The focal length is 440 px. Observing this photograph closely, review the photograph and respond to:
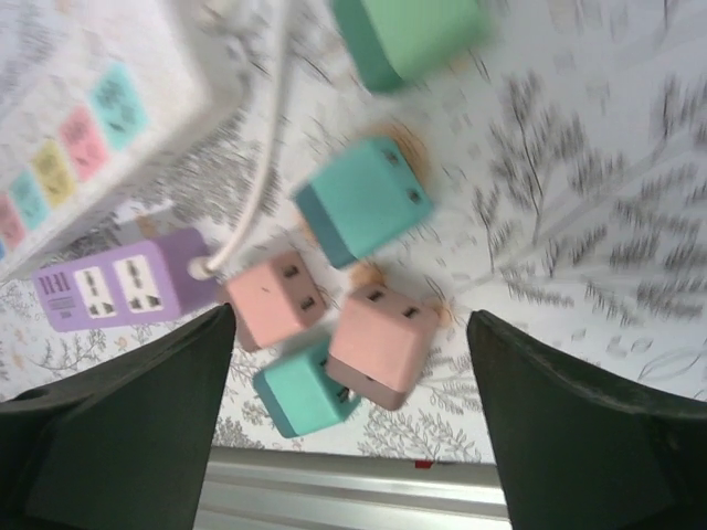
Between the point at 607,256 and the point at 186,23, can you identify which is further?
the point at 186,23

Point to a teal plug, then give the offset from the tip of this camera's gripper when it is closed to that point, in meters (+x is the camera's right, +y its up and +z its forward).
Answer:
(304, 394), offset (-0.024, -0.047, 0.070)

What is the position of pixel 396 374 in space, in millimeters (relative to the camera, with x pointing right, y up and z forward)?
(17, -48, 187)

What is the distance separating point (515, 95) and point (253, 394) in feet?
0.746

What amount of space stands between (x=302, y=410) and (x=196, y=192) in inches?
5.42

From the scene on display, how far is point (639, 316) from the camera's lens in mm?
160

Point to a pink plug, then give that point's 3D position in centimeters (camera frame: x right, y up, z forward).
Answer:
[381, 342], at (1.1, -3.4, 18.7)

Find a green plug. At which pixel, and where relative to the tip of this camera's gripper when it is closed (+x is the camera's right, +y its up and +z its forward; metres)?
(414, 33), offset (0.022, 0.096, -0.004)

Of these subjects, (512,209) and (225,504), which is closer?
(512,209)

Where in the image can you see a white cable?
[266, 166]

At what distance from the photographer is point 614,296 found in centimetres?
16.2

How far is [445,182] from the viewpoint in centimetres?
18.1

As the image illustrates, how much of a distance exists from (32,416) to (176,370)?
0.147ft

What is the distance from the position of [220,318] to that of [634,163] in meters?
0.148

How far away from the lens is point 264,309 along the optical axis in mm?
216

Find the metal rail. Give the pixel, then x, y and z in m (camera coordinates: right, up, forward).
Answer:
(354,491), at (-0.001, -0.139, 0.262)

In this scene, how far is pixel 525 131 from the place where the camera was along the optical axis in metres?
0.162

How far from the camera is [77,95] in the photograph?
0.765 ft

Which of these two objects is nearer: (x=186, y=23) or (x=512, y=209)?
(x=512, y=209)

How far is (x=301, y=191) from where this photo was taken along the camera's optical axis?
18.5 centimetres

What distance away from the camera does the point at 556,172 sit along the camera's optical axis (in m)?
0.160

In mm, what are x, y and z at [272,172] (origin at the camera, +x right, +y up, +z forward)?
(-43, 46, 223)
